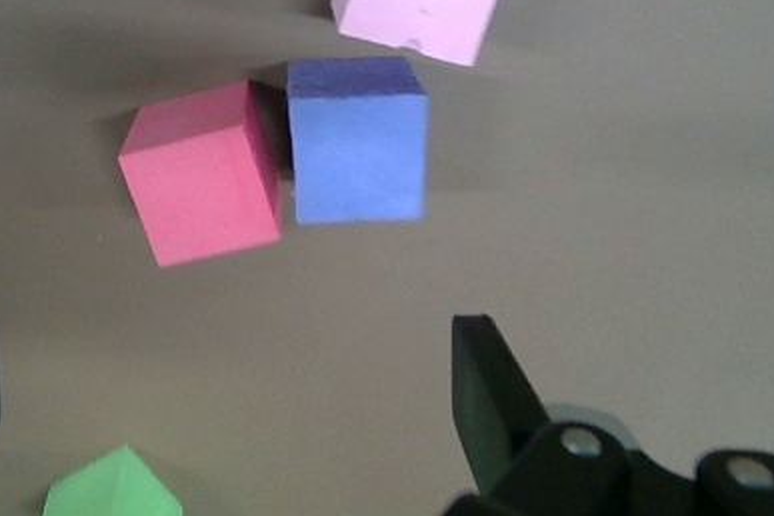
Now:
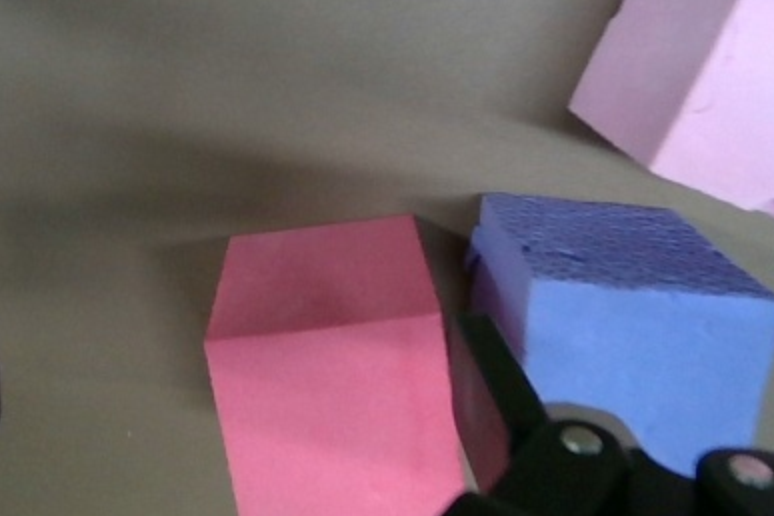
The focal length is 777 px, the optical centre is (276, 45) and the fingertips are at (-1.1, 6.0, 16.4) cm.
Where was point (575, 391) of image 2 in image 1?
[324, 158]
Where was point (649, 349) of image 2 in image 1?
[359, 130]
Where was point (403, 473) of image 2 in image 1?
[237, 215]
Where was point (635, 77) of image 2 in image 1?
out of view
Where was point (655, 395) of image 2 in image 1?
[367, 154]
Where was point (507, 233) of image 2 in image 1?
[291, 79]
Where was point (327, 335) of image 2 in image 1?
[187, 143]
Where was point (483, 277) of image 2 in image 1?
[287, 109]
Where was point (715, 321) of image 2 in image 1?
[391, 110]
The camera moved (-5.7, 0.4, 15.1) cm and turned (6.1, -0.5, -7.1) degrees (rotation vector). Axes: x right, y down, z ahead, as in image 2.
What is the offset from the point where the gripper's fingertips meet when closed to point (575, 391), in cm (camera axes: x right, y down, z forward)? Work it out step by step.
Same point in image 1: (324, 158)
Lens distortion: small
Corrected for the turn = (324, 158) rotated by (-6.1, 0.5, 7.1) degrees = (312, 250)
Disparity in x = 312 - 575 = -263 px
Pixels from centre = 312 - 276 = 36 px
Depth = (focal length × move right - pixels from centre × move ahead) / disparity = (777 × (-5.7) - 36 × 15.1) / (-263) = (-4428.9 - 543.6) / (-263) = -4972.5 / (-263) = 18.9 cm
Right of the camera = (x - centre x) × depth / focal length = (575 - 276) × 18.9 / 777 = 7.3 cm
Down from the camera = (y - centre y) × depth / focal length = (391 - 45) × 18.9 / 777 = 8.4 cm
From the fingertips = (right, down, depth) - fingertips = (7.3, 8.4, 18.9) - (-1.1, 6.0, 16.4) = (8.4, 2.4, 2.5) cm
If I closed now, would that point be between the fingertips? no
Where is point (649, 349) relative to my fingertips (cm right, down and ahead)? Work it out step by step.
Same point in image 1: (359, 130)
Lens distortion: small
Corrected for the turn = (359, 130) rotated by (-6.1, 0.5, 7.1) degrees = (351, 225)
Disparity in x = 351 - 649 = -298 px
Pixels from centre = 351 - 276 = 75 px
Depth = (focal length × move right - pixels from centre × move ahead) / disparity = (777 × (-5.7) - 75 × 15.1) / (-298) = (-4428.9 - 1132.5) / (-298) = -5561.4 / (-298) = 18.7 cm
Right of the camera = (x - centre x) × depth / focal length = (649 - 276) × 18.7 / 777 = 9.0 cm
Down from the camera = (y - centre y) × depth / focal length = (349 - 45) × 18.7 / 777 = 7.3 cm
From the fingertips = (right, down, depth) - fingertips = (9.0, 7.3, 18.7) - (-1.1, 6.0, 16.4) = (10.1, 1.3, 2.3) cm
If I closed now, would that point be between the fingertips? no
